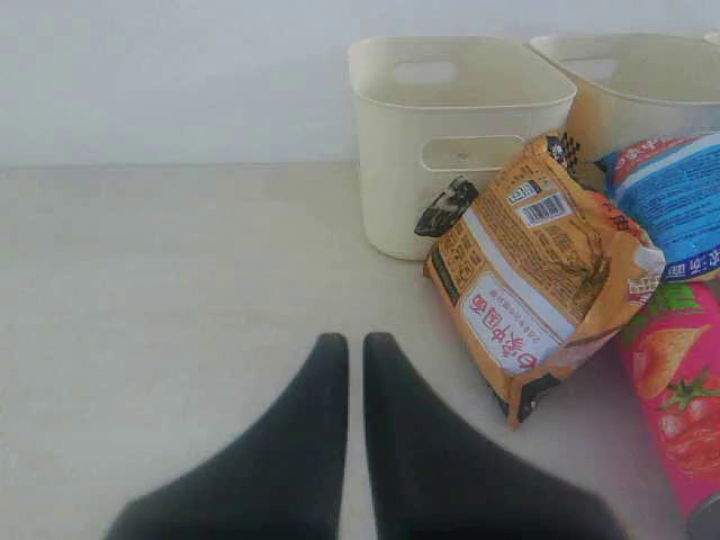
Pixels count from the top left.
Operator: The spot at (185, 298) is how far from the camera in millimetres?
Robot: 441
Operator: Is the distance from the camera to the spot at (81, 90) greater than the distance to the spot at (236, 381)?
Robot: Yes
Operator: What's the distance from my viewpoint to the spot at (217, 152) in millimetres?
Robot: 679
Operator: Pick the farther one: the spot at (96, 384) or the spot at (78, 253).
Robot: spot at (78, 253)
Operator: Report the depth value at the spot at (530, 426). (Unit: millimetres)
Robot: 333
